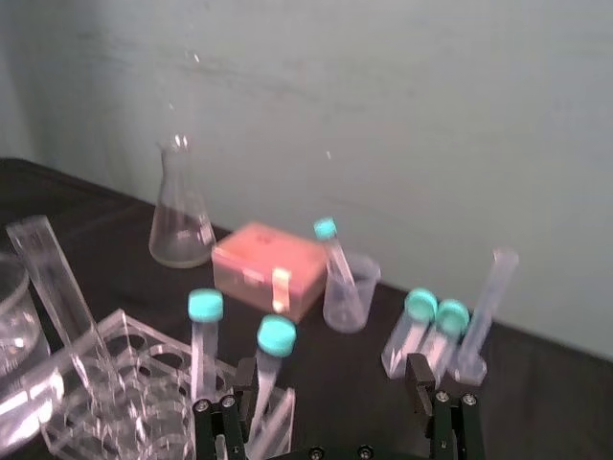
What's the camera's distance to pixel column 155, row 311? Measure in cm. About 38.5 centimeters from the camera.
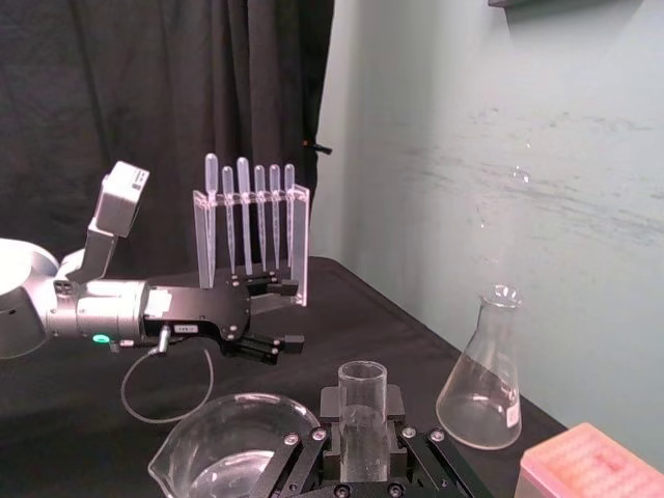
What's the camera's distance to pixel column 133, row 257? Measure in cm. About 120.4 centimeters from the camera.
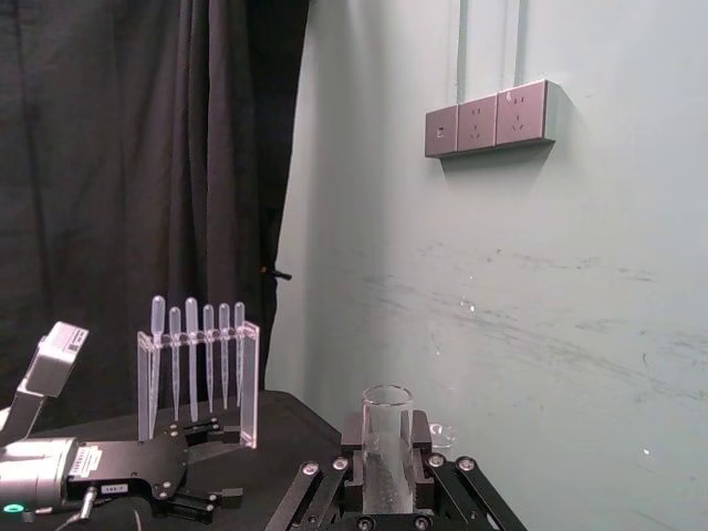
What's the camera's distance to pixel column 631, row 429? Measure in cm. About 59.4 centimeters from the camera.
